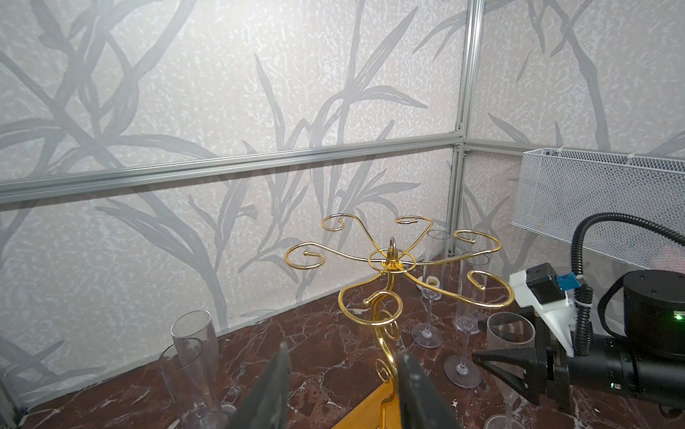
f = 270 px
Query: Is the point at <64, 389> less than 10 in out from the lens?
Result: nope
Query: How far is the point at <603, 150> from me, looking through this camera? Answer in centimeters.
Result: 61.9 cm
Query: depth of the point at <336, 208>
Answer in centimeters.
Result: 78.4 cm
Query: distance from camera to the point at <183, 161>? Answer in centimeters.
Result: 56.2 cm
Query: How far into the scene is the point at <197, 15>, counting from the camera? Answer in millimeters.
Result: 514 mm
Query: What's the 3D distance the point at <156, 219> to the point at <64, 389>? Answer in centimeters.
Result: 37.3 cm
